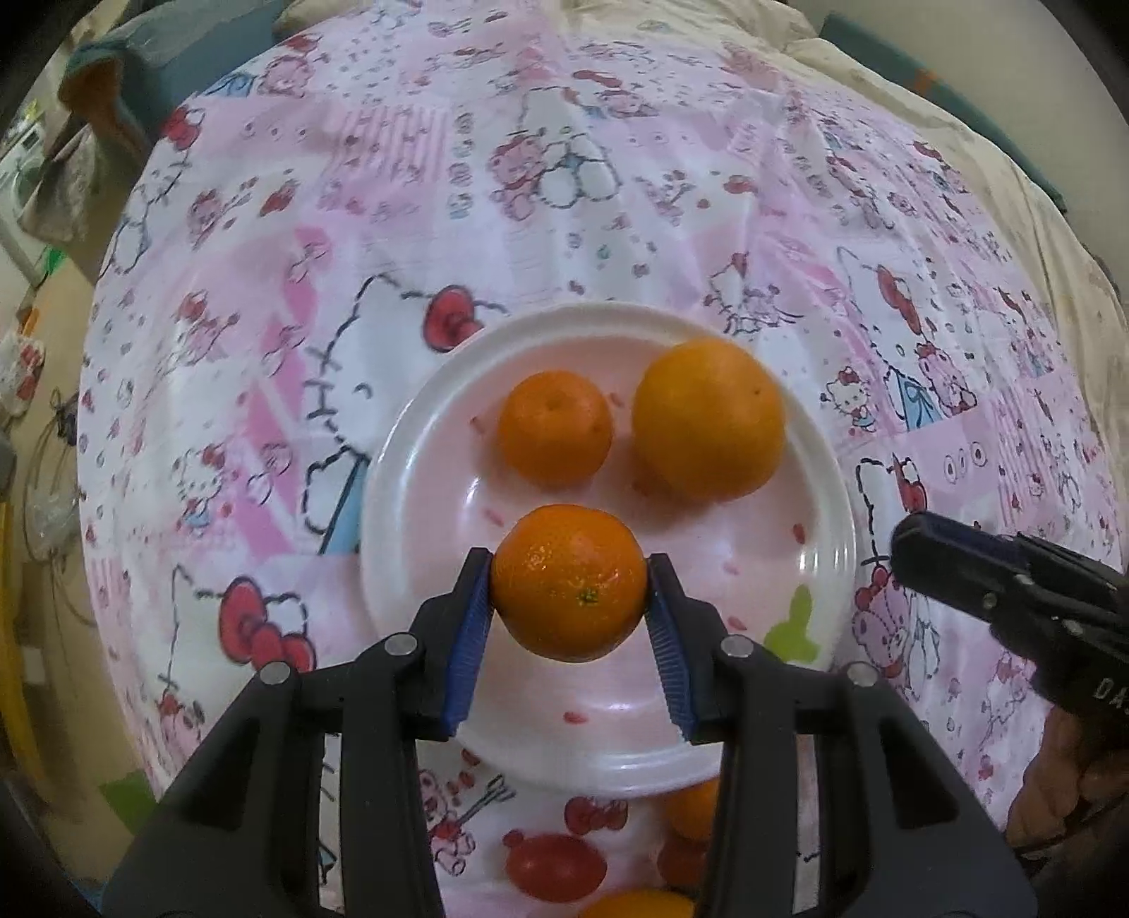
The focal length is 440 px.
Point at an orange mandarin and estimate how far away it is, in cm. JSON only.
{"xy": [569, 583], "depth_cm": 9.8}
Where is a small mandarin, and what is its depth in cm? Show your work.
Position in the image: (554, 428)
Edges: (537, 485), (572, 371)
Apparent size = √((572 - 537)² + (485 - 371)²) = 119 px
Physical size ≈ 4.6 cm
Depth = focal length · physical size / apparent size = 440 · 4.6 / 119 = 17.0 cm
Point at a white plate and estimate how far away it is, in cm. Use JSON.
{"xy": [396, 495], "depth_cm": 14.8}
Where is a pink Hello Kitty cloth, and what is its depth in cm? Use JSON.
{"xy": [283, 283], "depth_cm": 17.2}
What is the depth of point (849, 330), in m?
0.212
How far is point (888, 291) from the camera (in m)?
0.243
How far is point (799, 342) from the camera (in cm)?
22.2
